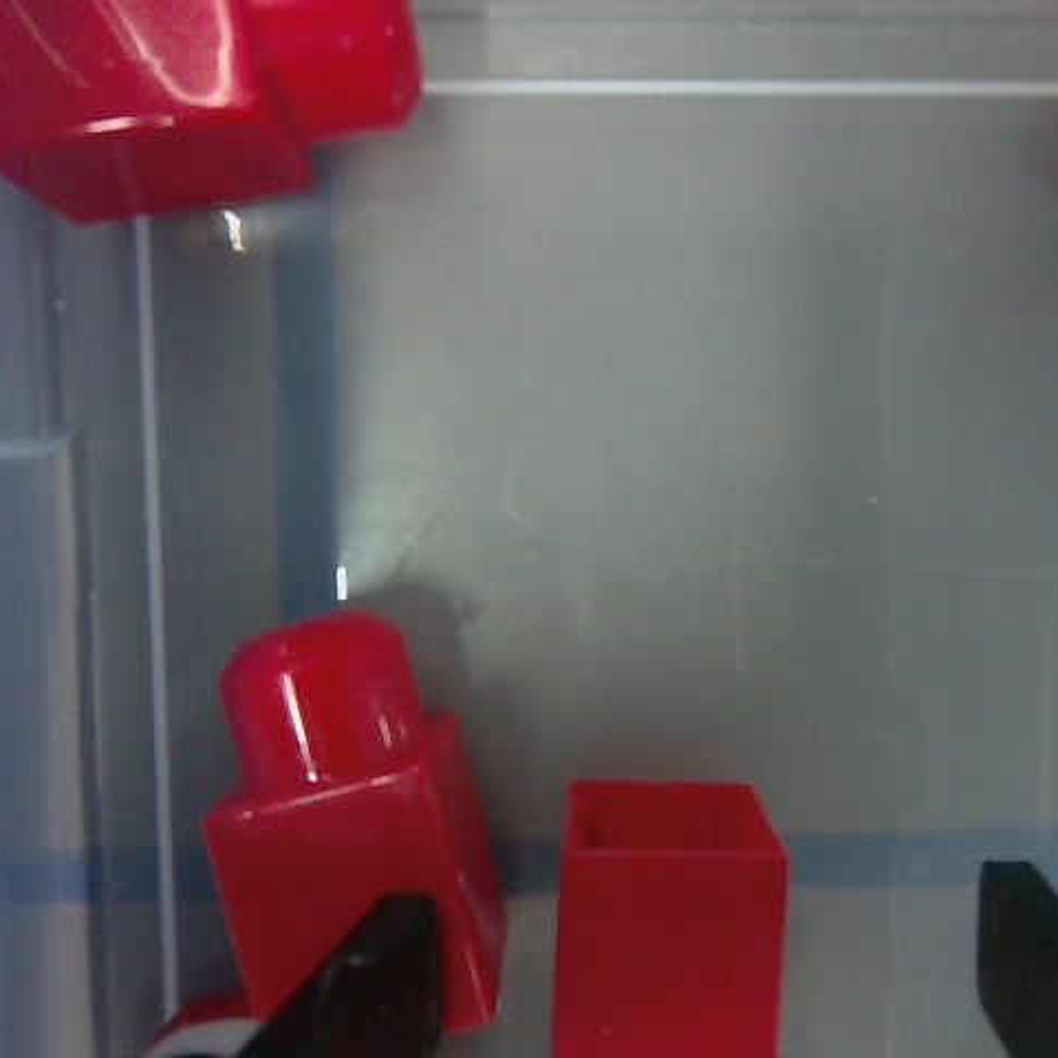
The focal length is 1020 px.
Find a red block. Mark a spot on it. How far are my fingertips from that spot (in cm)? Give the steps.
Where the fingertips would meet: pixel (697, 899), depth ~ 16.0 cm
Red block: pixel (673, 887), depth ~ 13.7 cm
Forward = object depth - fingertip depth = 13.7 - 16.0 = -2.3 cm
Right of the fingertips ~ -0.5 cm
Down from the fingertips ~ -1.0 cm
Distance = sqrt(forward**2 + right**2 + down**2) = sqrt((-2.3)**2 + (-0.5)**2 + (-1.0)**2) = 2.6 cm
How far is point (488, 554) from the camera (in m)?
0.17
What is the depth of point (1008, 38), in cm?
17.3
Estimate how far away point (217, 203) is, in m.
0.16
